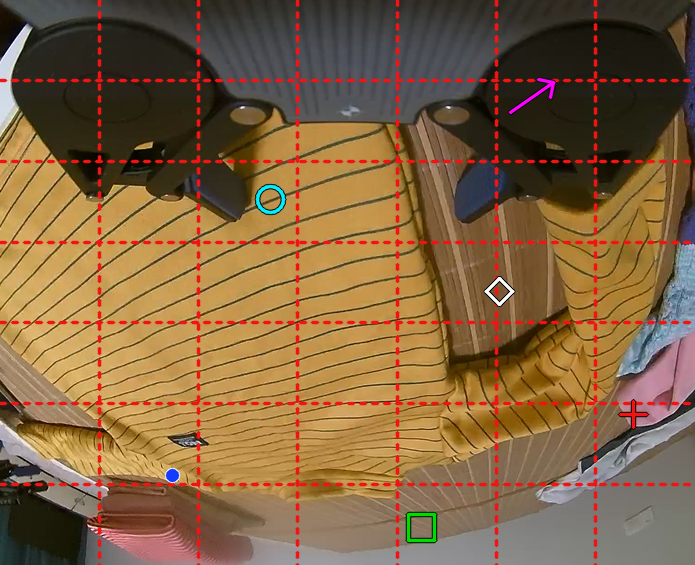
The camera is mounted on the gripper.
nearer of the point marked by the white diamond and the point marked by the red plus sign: The point marked by the white diamond
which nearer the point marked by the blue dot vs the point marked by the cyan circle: The point marked by the cyan circle
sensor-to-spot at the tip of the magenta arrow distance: 0.047 m
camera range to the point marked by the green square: 0.825 m
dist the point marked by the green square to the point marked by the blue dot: 0.833 m
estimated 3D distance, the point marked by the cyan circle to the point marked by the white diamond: 0.144 m
